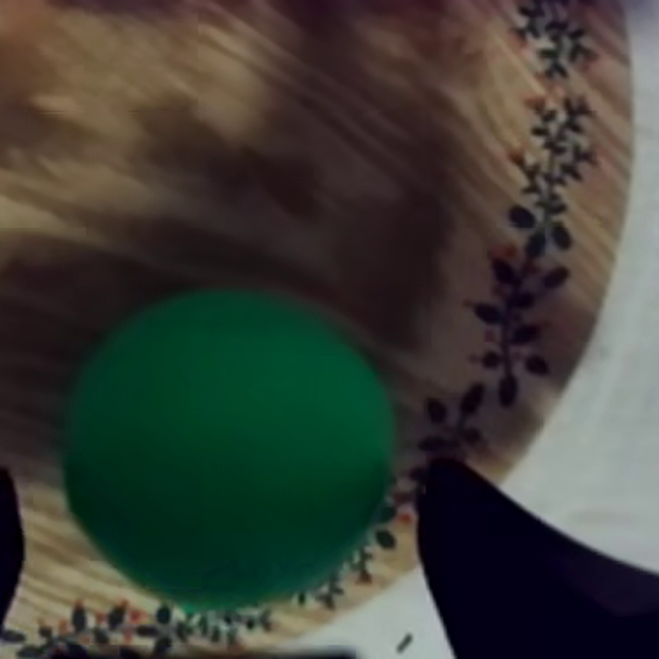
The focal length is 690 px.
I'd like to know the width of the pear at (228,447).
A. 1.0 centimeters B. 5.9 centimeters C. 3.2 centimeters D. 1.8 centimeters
B
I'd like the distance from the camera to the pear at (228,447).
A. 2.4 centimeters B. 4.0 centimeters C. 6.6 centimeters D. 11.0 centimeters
D
